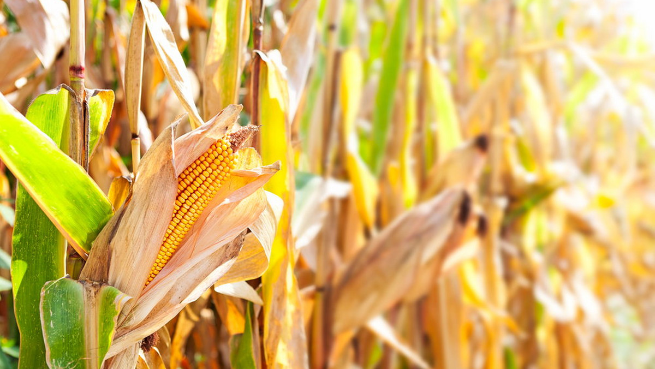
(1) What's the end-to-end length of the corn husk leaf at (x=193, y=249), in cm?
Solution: 22.1cm, roughly.
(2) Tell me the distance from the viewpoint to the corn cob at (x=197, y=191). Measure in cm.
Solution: Approximately 64.8cm.
